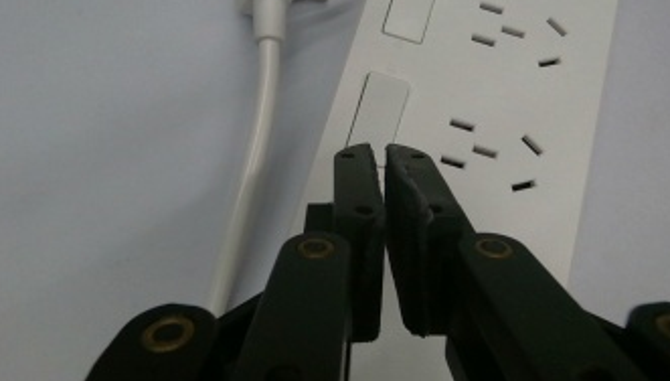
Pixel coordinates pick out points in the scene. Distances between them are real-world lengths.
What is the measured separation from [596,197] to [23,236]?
20.0cm

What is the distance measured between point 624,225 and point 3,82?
0.752 ft

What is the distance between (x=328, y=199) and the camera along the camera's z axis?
0.124m

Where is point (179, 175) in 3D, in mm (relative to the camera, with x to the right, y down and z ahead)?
(-54, -5, 154)

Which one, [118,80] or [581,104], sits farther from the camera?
[118,80]

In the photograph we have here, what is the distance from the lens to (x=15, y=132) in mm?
155

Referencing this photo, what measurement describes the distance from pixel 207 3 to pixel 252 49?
2.6cm

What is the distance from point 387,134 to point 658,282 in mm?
111

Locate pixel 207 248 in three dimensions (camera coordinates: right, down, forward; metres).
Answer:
(-0.043, 0.019, 0.150)

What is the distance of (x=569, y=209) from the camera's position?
131mm

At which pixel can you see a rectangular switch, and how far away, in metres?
(377, 108), 0.135 metres

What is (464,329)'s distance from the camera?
0.238ft

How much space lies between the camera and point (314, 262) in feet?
0.224

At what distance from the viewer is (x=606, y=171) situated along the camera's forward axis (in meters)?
0.158

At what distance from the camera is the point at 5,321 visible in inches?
5.69

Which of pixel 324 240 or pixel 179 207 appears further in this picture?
pixel 179 207

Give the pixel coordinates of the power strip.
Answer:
(496, 78)

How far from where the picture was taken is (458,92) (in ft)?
0.448
